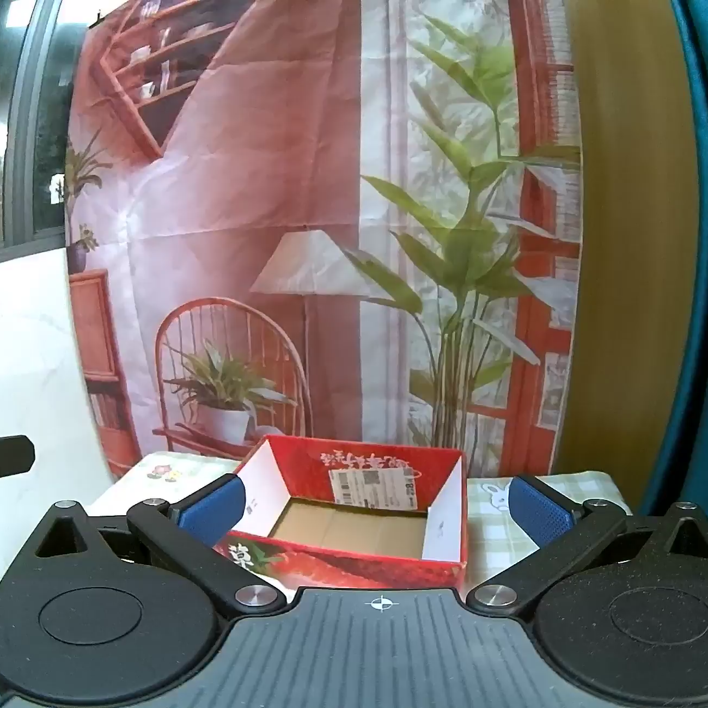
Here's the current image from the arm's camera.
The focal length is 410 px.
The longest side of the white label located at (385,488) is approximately thirteen centimetres.
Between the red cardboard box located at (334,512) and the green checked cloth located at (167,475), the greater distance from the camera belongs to the green checked cloth.
